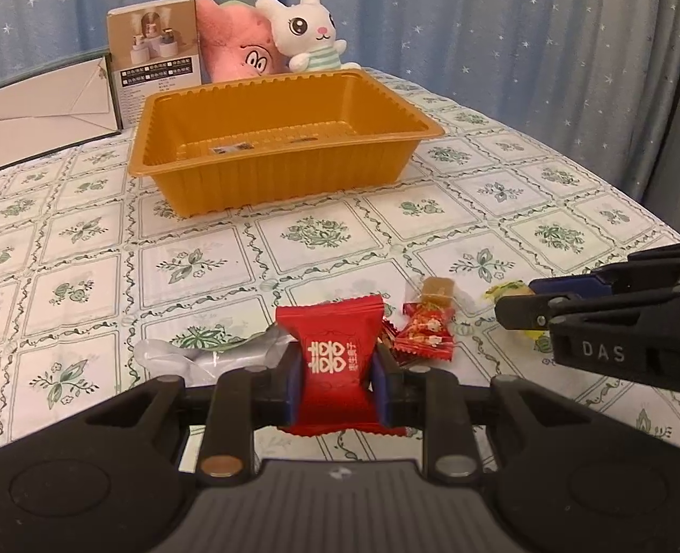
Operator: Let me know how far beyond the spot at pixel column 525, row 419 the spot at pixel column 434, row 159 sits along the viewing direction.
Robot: Around 0.36m, I think.
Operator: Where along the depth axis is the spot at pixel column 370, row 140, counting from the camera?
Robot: About 0.31m from the camera.
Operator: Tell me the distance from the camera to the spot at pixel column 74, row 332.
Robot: Around 0.23m.
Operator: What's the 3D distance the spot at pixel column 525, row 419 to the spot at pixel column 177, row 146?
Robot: About 0.46m apart.
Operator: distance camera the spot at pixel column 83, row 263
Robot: Around 0.28m.
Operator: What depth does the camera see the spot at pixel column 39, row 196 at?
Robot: I'd estimate 0.36m.
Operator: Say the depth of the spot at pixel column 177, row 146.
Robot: It's 0.43m away.
